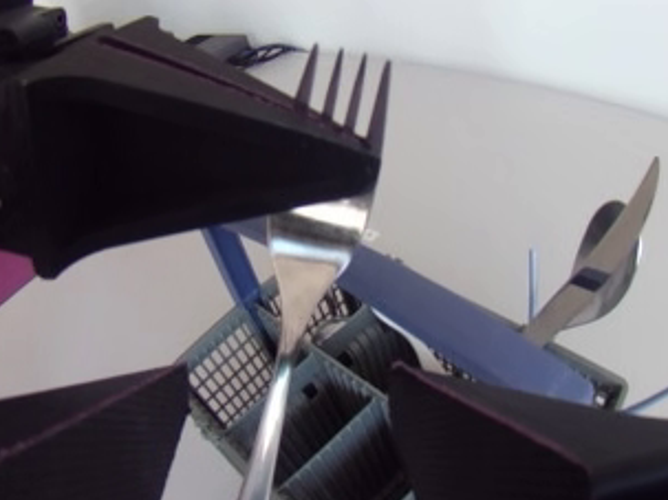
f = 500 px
- The blue handle at (x=437, y=318) farther than pixel (x=320, y=144) by? Tell me briefly.
- With pixel (x=320, y=144) set to zero depth, the blue handle at (x=437, y=318) sits at 0.043 m.
- What's the distance to the silver fork at (x=311, y=238) from the camera position? Tell me briefly.
- The range from the camera to the silver fork at (x=311, y=238) is 0.121 m.
- How far does pixel (x=287, y=62) lie from the point of view of this shot? Tell me briefly.
- Seen from the camera, pixel (x=287, y=62) lies at a depth of 0.994 m.
